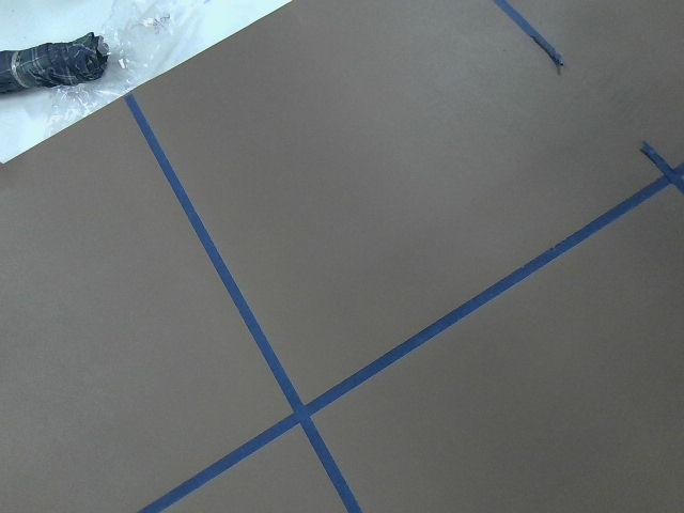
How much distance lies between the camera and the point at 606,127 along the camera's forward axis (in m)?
0.482

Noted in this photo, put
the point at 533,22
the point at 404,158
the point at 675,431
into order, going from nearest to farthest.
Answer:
the point at 675,431 → the point at 404,158 → the point at 533,22

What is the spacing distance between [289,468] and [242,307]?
5.82 inches

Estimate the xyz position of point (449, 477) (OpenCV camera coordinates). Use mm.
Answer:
(86, 176, 402)

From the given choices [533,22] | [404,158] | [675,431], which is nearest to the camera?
[675,431]

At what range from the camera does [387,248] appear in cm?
46.7

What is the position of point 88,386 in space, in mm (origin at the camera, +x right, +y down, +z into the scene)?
(-234, 117, 457)

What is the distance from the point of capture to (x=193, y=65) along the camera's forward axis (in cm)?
55.9

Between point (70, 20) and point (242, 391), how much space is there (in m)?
0.652

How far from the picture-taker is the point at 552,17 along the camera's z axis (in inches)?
20.83

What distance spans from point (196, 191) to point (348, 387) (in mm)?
250

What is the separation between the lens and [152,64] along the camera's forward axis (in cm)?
68.7

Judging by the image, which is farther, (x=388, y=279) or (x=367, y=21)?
(x=367, y=21)

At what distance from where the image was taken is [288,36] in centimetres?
55.8

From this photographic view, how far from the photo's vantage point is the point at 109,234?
504 millimetres

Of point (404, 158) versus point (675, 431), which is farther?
point (404, 158)

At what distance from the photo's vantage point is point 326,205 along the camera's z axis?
1.600 feet

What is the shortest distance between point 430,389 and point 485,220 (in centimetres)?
16.4

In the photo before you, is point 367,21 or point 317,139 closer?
point 317,139

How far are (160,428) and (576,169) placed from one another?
0.450 metres

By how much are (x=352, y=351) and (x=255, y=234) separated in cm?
14.8

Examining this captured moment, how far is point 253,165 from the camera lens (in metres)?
0.510

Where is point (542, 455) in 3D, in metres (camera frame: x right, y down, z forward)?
(0.161, 0.158, 0.400)
